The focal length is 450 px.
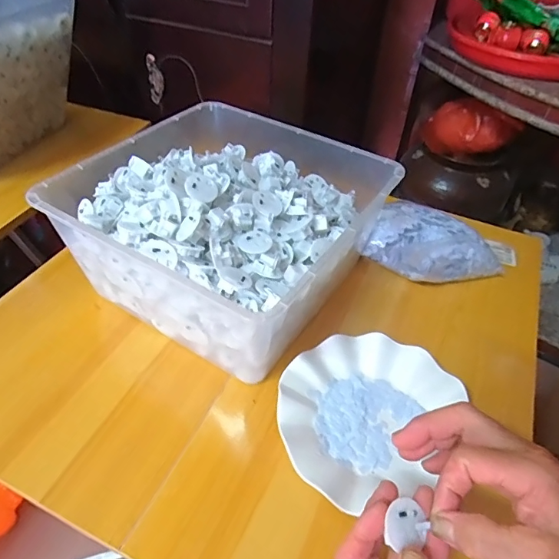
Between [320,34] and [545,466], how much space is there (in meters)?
1.201

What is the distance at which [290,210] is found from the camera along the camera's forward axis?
467mm

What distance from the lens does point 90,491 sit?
0.382 metres

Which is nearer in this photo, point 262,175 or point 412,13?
point 262,175

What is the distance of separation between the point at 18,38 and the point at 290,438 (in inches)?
26.20

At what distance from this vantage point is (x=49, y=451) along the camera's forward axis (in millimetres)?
407

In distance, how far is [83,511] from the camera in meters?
0.369

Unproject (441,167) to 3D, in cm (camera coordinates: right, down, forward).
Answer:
(42.3, -29.1, 116.1)

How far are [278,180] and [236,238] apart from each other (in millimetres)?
92

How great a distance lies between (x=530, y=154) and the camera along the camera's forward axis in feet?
4.106

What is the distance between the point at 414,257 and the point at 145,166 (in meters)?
0.344

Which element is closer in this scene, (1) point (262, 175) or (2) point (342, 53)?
(1) point (262, 175)

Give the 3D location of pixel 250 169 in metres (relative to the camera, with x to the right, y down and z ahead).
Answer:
(-0.033, -0.125, 0.506)

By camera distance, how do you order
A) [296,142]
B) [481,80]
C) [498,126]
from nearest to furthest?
[296,142], [481,80], [498,126]

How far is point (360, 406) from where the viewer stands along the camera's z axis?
17.37 inches

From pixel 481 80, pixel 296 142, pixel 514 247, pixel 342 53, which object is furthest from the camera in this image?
pixel 342 53

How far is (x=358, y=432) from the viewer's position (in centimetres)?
42.2

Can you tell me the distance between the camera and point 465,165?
1138 millimetres

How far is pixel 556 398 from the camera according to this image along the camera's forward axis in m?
0.594

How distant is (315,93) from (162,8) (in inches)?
24.73

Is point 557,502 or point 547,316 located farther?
point 547,316

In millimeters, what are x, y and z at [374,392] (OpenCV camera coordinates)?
(97, 116, 455)

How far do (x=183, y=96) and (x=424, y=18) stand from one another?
2.149ft
